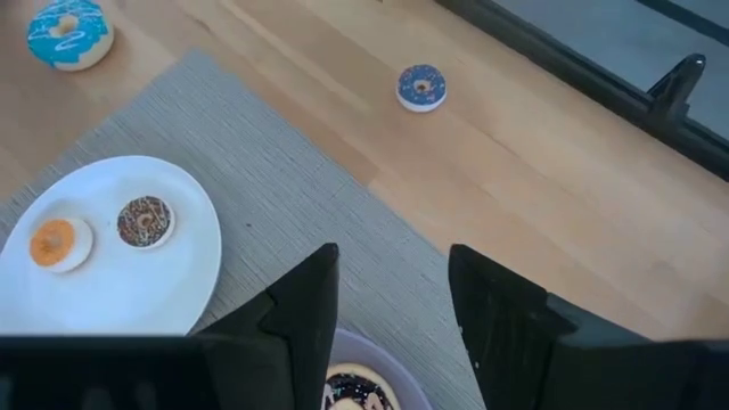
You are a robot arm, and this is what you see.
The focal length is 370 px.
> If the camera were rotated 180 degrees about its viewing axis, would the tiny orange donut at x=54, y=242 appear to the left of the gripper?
no
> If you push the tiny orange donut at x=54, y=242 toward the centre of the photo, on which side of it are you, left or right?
left
